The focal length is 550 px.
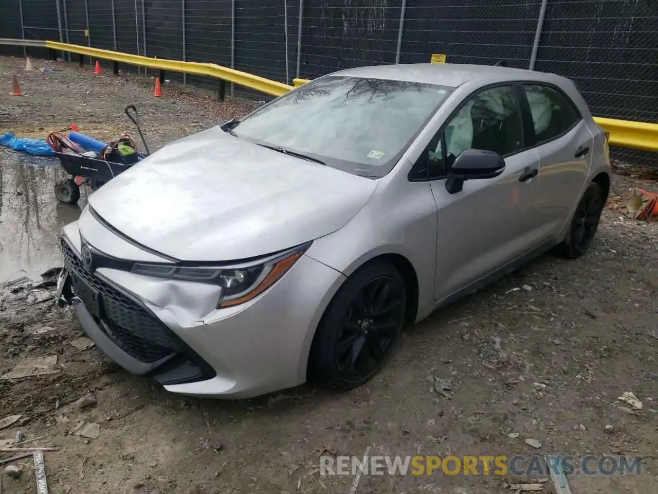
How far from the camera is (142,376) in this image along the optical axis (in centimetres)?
268

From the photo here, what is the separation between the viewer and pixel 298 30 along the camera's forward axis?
12.4 m

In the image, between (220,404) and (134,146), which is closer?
(220,404)

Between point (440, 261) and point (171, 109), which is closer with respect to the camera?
point (440, 261)

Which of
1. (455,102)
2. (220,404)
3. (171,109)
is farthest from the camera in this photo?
(171,109)

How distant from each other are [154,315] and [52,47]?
2318cm

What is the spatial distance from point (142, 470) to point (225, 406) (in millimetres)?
535

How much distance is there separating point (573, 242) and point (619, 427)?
7.46 feet

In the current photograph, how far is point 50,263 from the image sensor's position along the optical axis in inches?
174

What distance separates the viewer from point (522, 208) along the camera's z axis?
3.88 meters

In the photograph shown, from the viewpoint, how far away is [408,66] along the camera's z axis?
13.6ft

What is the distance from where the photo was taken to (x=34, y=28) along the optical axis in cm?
2439

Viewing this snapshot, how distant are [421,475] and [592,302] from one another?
2456mm

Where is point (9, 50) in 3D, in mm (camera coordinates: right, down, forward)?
(-14046, -8622, 24094)

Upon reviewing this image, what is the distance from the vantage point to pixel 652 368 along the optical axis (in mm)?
3471

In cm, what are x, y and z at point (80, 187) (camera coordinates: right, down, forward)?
(-288, -70, 636)

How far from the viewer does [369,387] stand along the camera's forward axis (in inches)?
122

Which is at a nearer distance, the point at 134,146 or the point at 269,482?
the point at 269,482

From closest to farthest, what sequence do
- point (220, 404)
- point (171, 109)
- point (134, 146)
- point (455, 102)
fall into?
1. point (220, 404)
2. point (455, 102)
3. point (134, 146)
4. point (171, 109)

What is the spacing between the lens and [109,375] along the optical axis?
305 centimetres

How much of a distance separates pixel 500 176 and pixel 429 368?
1.34m

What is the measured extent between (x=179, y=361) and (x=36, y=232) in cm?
321

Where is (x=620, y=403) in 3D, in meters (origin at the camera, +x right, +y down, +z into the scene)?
(1.65, 0.89, 3.11)
